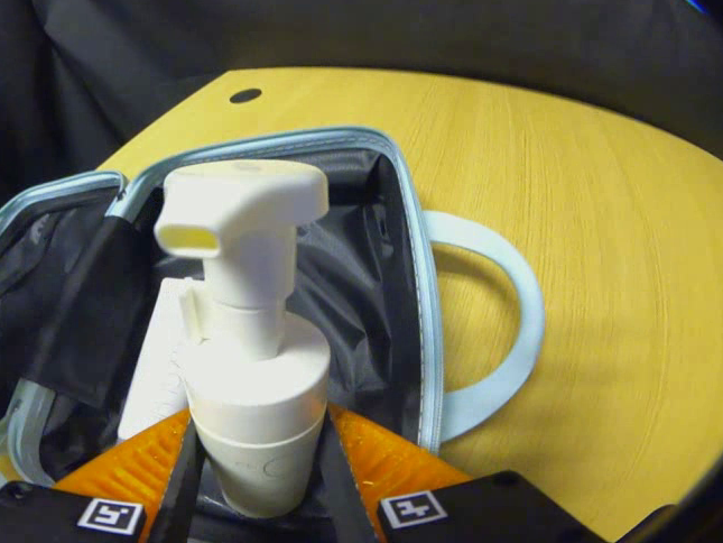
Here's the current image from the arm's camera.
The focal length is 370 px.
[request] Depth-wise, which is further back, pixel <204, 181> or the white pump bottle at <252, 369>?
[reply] The white pump bottle at <252, 369>
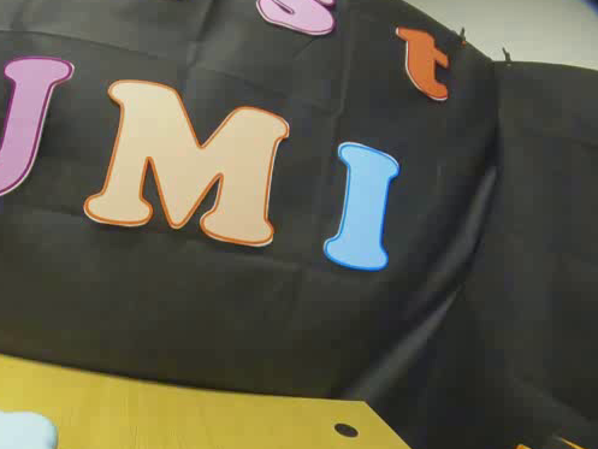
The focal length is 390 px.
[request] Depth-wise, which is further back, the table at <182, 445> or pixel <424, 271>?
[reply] Pixel <424, 271>
